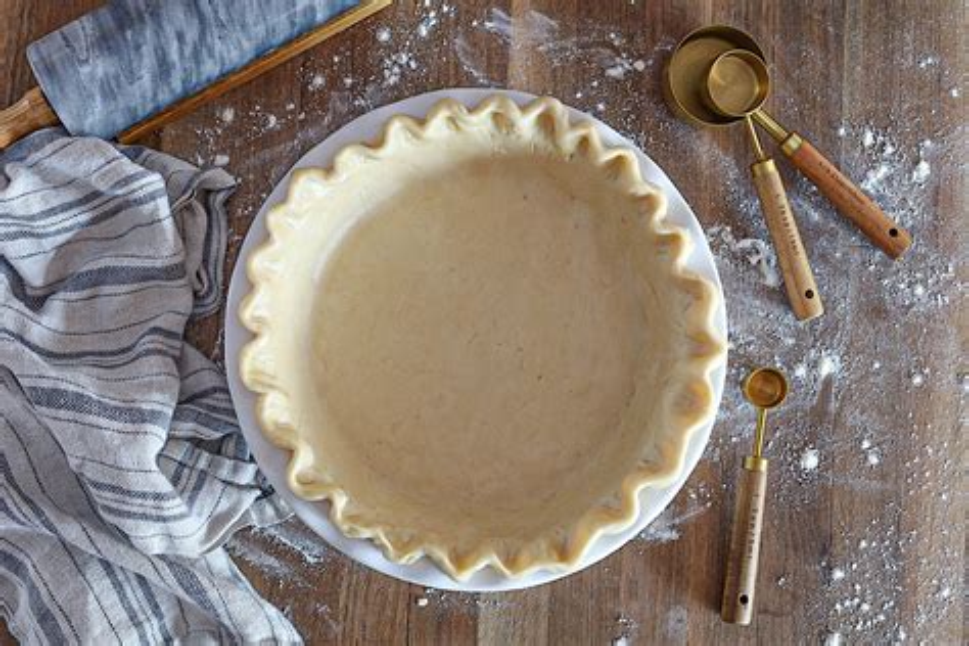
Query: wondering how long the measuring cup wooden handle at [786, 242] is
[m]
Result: 0.093 m.
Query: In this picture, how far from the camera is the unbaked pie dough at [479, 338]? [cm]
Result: 93.9 cm.
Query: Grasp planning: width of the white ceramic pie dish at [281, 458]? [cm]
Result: 26.6 cm.
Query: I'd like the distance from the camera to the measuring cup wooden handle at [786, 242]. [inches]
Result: 37.7 in.
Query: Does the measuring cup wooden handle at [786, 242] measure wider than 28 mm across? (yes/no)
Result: No.
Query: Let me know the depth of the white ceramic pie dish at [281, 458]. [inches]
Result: 35.4 in.
